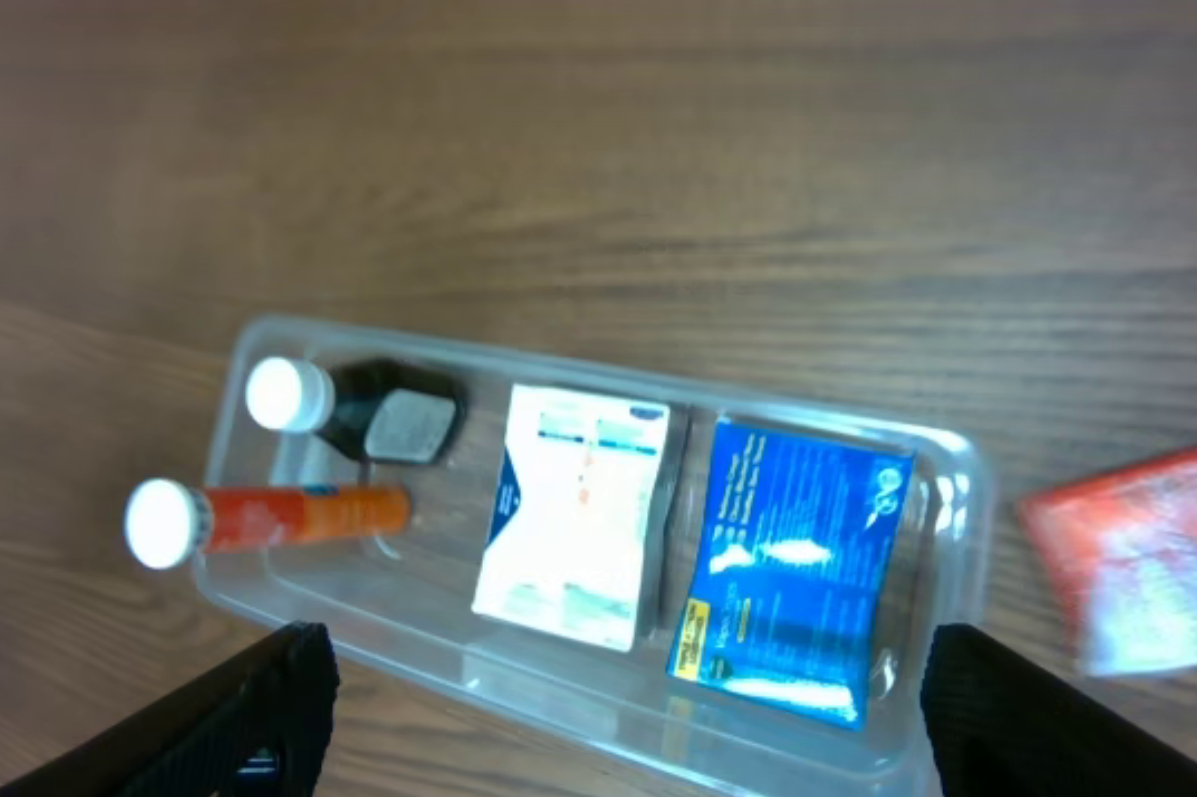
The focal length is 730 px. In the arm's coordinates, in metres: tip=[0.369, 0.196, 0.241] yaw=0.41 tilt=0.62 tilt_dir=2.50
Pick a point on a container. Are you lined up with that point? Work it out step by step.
Container: pixel (385, 590)
Spot straight below the gripper: (792, 535)
Gap right in the image ~ -0.228 m
Gap up in the image ~ -0.043 m
Image right, in the arm's axes = (cos(yaw), sin(yaw)) = (cos(0.41), sin(0.41)) = (0.917, 0.399)
Image up, in the arm's axes = (-sin(yaw), cos(yaw)) = (-0.399, 0.917)
Move = gap right * image right + gap up * image up = -0.228 * (0.917, 0.399) + (-0.043) * (-0.399, 0.917) = (-0.192, -0.130) m
Target = tip + move = (0.369, 0.196) + (-0.192, -0.130) = (0.177, 0.066) m
Distance to move = sqrt((-0.192)**2 + (-0.130)**2) = 0.232 m
Lined up (within 0.02 m)? 0.232 >= 0.02, so no
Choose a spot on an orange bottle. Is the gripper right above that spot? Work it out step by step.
Orange bottle: pixel (186, 521)
Spot straight below the gripper: (792, 535)
Gap right in the image ~ -0.217 m
Gap up in the image ~ 0.004 m
Image right, in the arm's axes = (cos(yaw), sin(yaw)) = (cos(0.41), sin(0.41)) = (0.917, 0.399)
Image up, in the arm's axes = (-sin(yaw), cos(yaw)) = (-0.399, 0.917)
Move = gap right * image right + gap up * image up = -0.217 * (0.917, 0.399) + 0.004 * (-0.399, 0.917) = (-0.201, -0.083) m
Target = tip + move = (0.369, 0.196) + (-0.201, -0.083) = (0.168, 0.113) m
Distance to move = sqrt((-0.201)**2 + (-0.083)**2) = 0.217 m
Lined up (within 0.02 m)? 0.217 >= 0.02, so no
